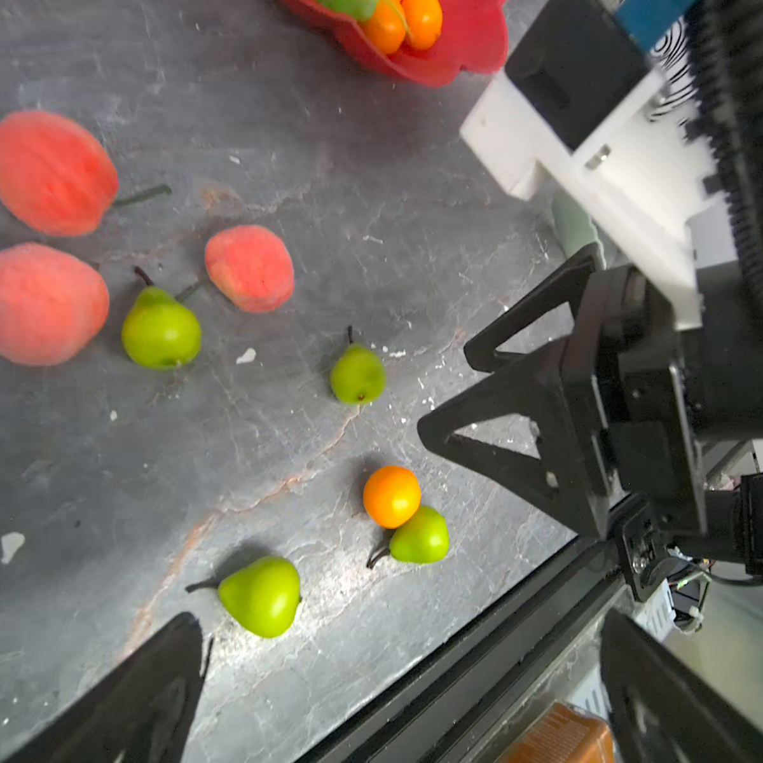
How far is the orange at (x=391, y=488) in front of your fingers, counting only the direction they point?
Roughly 12.5 centimeters.

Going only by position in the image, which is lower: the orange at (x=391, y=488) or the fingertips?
In the image, the fingertips appear lower than the orange at (x=391, y=488).

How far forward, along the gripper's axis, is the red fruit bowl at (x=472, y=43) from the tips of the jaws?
Roughly 33.4 centimeters.

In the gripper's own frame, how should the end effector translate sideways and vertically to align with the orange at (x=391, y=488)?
Go 0.4 centimeters to the left and 6.4 centimeters down.

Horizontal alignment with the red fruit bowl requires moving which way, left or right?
The answer is right.

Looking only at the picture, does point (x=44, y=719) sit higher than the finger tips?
No.

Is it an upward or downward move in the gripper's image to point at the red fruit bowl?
Up, toward the red fruit bowl.

